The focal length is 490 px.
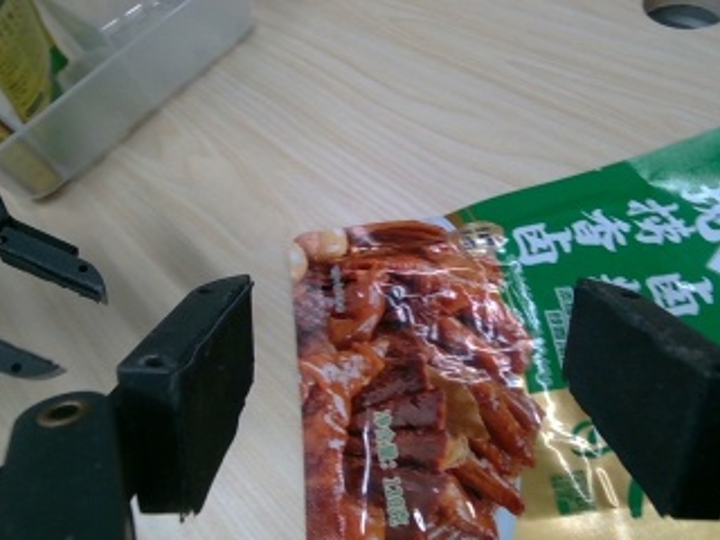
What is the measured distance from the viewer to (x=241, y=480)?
0.210 metres

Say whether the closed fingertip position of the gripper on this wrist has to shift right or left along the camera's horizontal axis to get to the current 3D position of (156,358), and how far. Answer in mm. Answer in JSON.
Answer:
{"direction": "left", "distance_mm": 38}

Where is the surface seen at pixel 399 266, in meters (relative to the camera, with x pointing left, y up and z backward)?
(-0.019, 0.002, -0.232)

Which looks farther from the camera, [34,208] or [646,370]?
[34,208]

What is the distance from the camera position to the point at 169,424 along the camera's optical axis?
66 millimetres

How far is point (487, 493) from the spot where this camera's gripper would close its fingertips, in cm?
11.0

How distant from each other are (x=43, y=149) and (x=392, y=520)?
0.292 meters

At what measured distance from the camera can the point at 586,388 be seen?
0.094m

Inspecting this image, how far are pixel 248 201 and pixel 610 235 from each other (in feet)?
0.637

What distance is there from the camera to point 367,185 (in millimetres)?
276

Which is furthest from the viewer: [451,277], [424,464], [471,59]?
[471,59]

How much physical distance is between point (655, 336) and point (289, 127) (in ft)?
0.901

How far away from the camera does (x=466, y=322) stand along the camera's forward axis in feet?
0.695

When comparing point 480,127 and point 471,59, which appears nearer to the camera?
point 480,127

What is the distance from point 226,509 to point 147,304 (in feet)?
0.393

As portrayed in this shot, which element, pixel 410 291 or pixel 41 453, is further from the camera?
pixel 410 291

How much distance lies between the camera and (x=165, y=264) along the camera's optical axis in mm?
280

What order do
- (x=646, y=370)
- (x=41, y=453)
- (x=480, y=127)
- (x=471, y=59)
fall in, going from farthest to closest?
(x=471, y=59), (x=480, y=127), (x=646, y=370), (x=41, y=453)

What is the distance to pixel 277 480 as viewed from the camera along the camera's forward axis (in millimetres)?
207

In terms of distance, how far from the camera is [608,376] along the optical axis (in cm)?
8.7

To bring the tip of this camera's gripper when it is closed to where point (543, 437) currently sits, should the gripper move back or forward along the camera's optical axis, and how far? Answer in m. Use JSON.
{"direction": "forward", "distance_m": 0.074}

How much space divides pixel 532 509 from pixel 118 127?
1.090 feet

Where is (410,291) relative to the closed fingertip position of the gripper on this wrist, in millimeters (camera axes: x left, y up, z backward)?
(-14, -3, -112)

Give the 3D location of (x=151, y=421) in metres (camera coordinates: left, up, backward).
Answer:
(0.028, -0.021, -0.066)

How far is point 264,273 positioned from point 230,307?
17.9 centimetres

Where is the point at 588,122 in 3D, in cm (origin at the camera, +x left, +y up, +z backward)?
(-12.4, 8.0, -26.4)

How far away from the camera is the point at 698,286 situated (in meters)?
0.203
